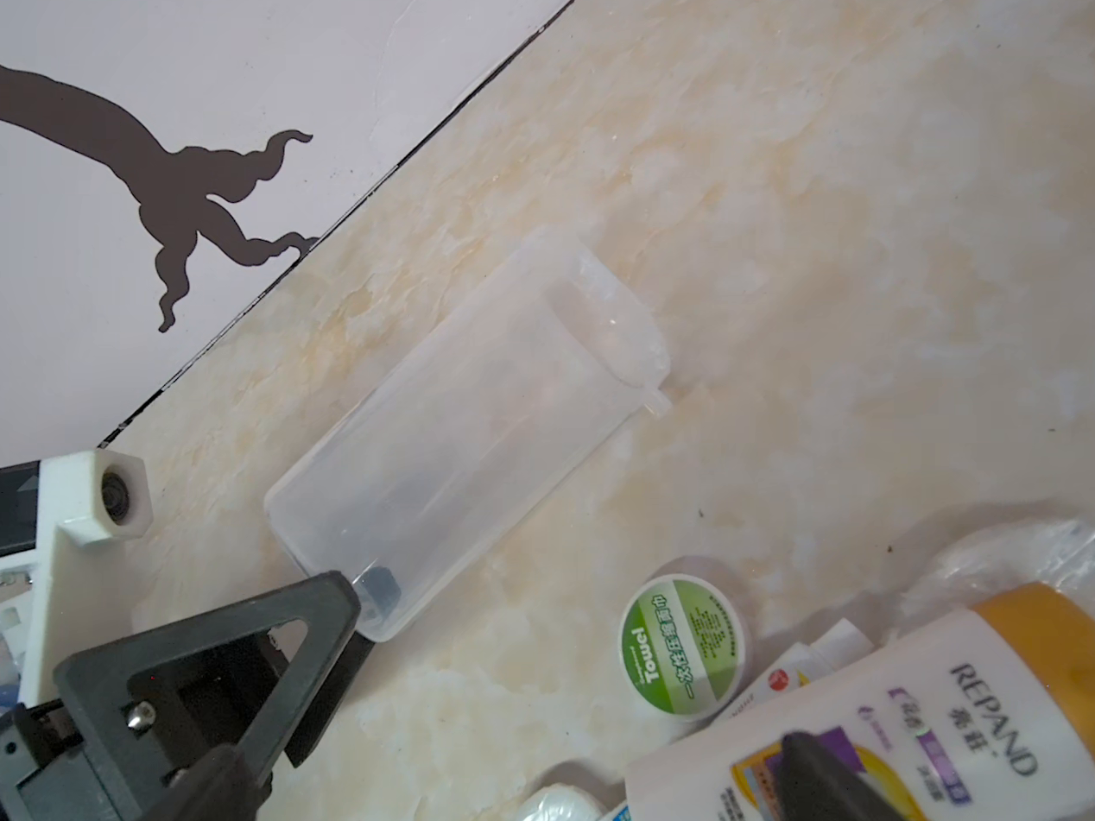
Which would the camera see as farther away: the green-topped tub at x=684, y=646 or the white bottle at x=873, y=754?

The green-topped tub.

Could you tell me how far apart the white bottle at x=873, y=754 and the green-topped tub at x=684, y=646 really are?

7.2 centimeters.

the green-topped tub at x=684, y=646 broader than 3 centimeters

Yes.

